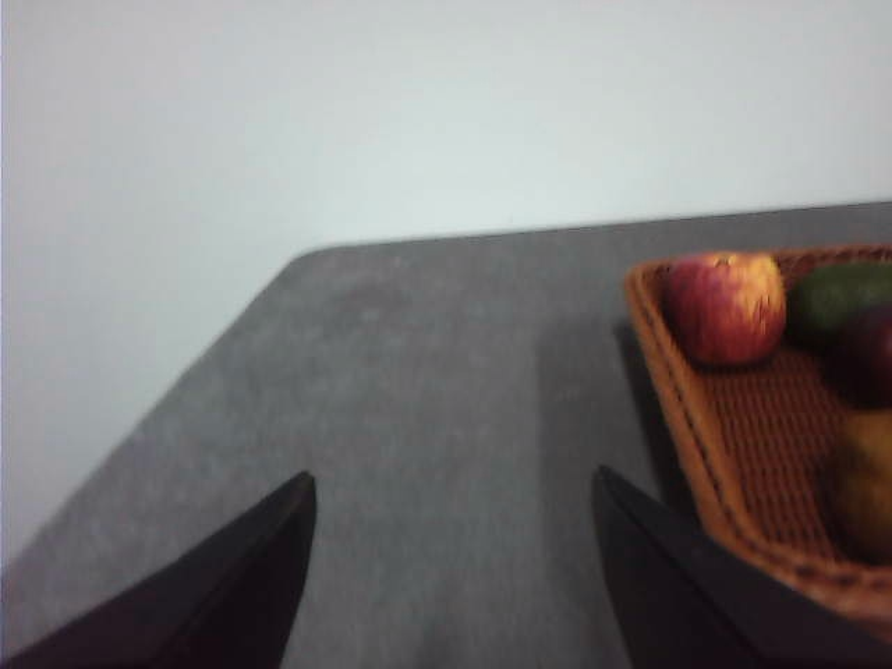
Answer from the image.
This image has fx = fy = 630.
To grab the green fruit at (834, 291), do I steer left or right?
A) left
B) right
B
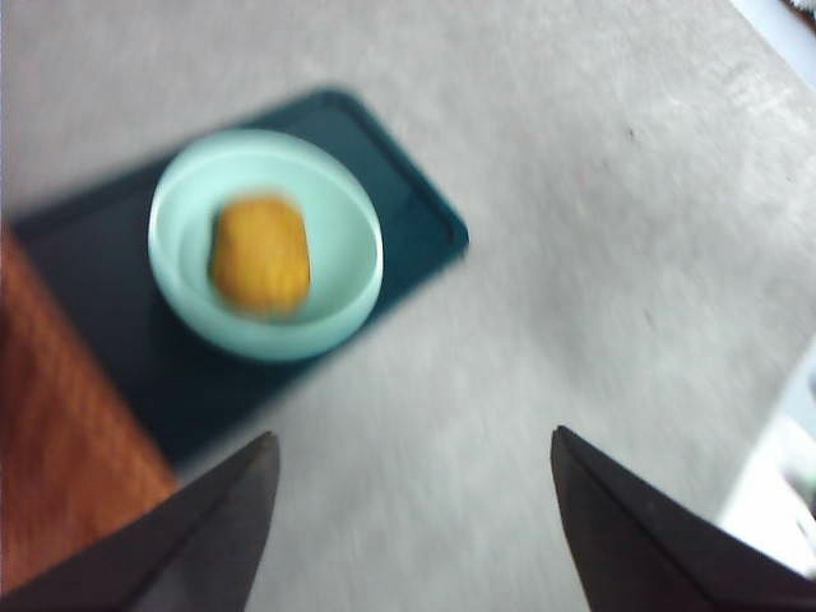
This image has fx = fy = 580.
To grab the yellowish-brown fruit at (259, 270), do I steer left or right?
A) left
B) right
A
